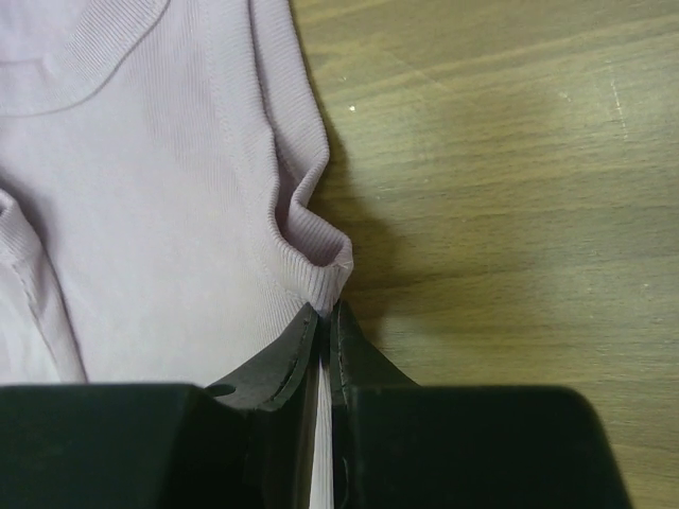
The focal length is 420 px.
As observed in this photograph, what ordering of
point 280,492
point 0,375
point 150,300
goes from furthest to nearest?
point 0,375, point 150,300, point 280,492

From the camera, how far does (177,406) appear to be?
33 mm

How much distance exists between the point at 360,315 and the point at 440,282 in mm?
36

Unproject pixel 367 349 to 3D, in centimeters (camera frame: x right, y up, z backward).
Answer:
(0.6, -2.2, -9.8)

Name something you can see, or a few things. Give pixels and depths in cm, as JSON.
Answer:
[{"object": "cloth", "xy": [159, 180], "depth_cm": 19.1}]

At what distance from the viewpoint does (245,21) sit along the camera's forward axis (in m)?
0.16

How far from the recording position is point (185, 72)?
17.3cm

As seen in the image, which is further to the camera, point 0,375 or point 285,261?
point 0,375

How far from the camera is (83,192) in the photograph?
206mm

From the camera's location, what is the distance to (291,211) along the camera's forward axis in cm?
15.7

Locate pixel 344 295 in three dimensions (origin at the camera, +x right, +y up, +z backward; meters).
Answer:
(0.001, -0.016, -0.174)

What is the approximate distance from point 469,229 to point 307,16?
0.317ft

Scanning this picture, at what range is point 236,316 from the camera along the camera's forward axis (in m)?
0.19

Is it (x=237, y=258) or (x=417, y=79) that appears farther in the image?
(x=237, y=258)

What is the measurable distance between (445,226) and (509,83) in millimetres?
51

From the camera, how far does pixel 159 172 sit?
0.19 m

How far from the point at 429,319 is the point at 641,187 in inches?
3.25

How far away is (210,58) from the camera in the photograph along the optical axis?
167 mm
